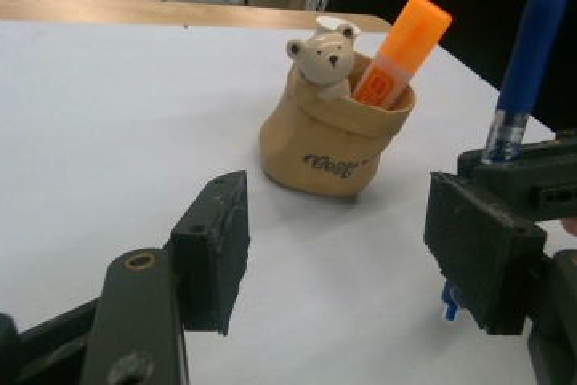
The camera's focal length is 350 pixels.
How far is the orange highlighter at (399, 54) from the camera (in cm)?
21.2
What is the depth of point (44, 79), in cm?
23.8
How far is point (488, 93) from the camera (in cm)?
47.3
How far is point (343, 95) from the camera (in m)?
0.187
